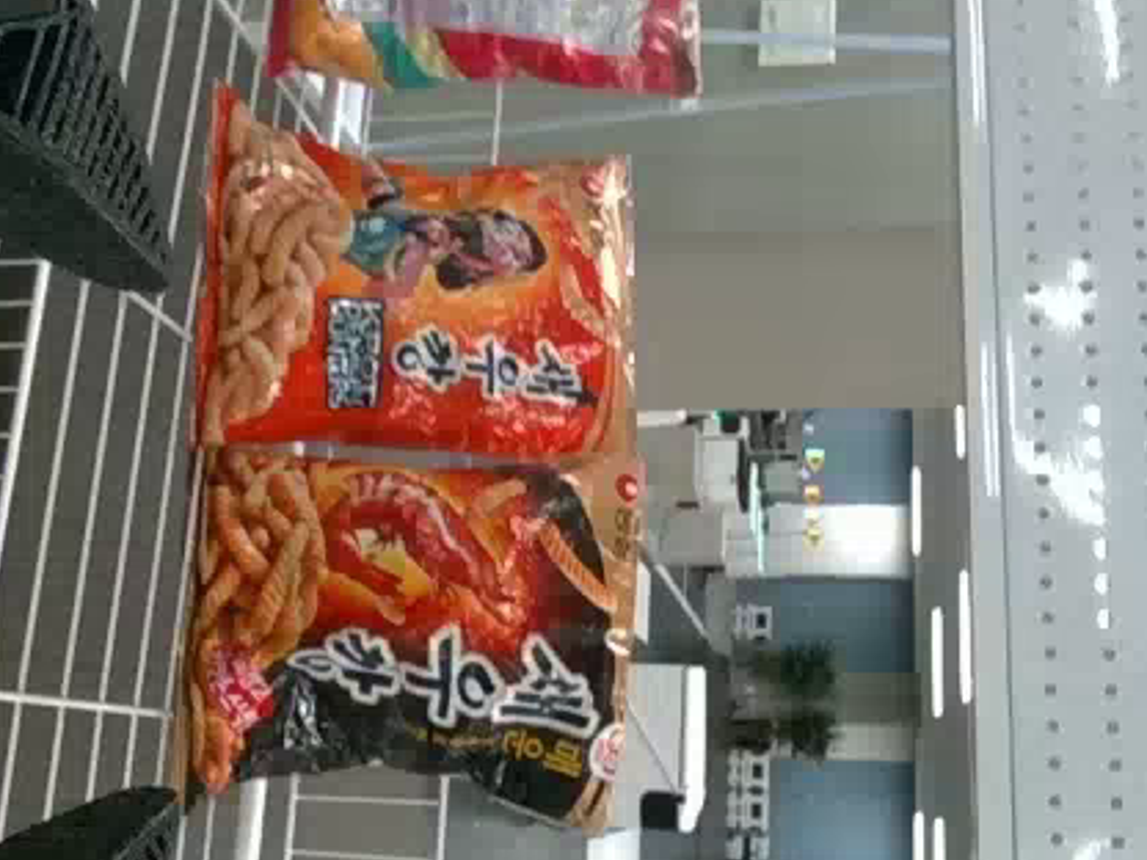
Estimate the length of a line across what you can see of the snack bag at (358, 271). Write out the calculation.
Actual span ≈ 20.0 cm
Edges: (204, 265), (629, 284)
Apparent span = sqrt((629 - 204)^2 + (284 - 265)^2) = 425 px
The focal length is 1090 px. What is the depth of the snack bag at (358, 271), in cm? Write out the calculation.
Distance = focal length * actual span / apparent span = 1090 * 20.0 / 425 = 51.3 cm
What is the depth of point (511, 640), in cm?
47.1
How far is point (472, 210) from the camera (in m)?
0.527
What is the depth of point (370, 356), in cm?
50.4
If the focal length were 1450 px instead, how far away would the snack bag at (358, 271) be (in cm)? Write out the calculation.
Distance = focal length * actual span / apparent span = 1450 * 20.0 / 425 = 68.2 cm
